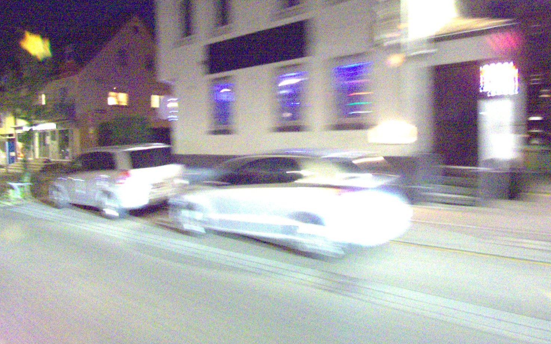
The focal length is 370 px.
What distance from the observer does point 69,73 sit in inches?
970

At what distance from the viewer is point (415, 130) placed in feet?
27.9

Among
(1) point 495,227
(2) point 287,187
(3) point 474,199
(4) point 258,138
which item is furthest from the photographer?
(4) point 258,138

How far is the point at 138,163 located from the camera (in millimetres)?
7885

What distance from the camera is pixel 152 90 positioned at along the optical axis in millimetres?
29694

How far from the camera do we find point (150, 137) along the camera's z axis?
1499 cm

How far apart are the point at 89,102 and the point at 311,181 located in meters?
24.6

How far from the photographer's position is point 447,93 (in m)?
10.2

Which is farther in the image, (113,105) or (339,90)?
(113,105)

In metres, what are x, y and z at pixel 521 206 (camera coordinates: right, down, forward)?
(4.90, 0.65, 7.95)

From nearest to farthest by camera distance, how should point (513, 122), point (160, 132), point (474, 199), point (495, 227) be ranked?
1. point (495, 227)
2. point (474, 199)
3. point (513, 122)
4. point (160, 132)

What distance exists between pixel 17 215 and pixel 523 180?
1174 centimetres

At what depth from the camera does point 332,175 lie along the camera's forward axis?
4.93 meters

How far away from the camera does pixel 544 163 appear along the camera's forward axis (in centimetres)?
1164

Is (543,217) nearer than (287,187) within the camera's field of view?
No

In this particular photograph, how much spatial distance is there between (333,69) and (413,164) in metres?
3.05

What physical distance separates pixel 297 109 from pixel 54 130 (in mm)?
23974

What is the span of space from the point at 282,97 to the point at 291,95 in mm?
353

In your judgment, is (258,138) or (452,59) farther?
(258,138)

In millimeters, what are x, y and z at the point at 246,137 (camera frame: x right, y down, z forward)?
(-906, -1031, 11440)

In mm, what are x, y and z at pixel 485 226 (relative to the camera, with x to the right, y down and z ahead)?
(3528, 874, 6693)

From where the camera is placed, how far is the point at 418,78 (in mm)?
8443

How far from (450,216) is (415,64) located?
327 centimetres
